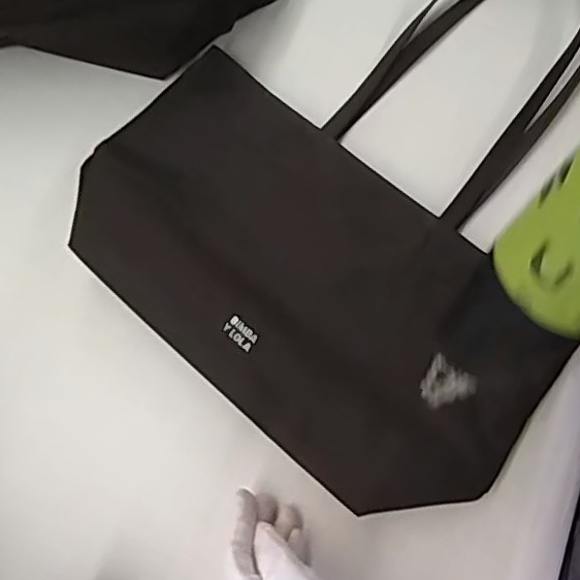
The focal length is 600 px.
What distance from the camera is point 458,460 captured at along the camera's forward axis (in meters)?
0.45

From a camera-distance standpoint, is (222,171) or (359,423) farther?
(222,171)

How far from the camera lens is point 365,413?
46.5 cm

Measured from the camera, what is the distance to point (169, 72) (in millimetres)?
549

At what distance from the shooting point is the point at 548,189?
0.885 feet

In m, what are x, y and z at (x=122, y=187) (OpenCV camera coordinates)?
(-0.137, -0.091, 0.527)

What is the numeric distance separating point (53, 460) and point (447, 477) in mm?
299

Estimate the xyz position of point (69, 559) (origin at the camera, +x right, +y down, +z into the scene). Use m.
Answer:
(-0.149, 0.185, 0.480)

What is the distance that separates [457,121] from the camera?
498 millimetres

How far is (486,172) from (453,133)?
0.04 metres

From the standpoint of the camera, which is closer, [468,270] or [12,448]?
[468,270]

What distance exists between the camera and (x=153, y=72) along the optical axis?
55.4 centimetres

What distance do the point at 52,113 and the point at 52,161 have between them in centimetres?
4.8

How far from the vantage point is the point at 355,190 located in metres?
0.50

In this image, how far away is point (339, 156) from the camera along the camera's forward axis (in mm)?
507

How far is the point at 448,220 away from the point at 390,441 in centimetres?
18.1

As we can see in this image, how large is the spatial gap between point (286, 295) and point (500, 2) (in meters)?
0.33

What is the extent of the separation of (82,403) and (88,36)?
0.30m

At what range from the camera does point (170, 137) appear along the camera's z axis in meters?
0.53

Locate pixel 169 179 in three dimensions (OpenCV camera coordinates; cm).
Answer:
(-9.8, -9.8, 52.4)

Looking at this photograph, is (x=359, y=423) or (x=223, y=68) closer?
(x=359, y=423)
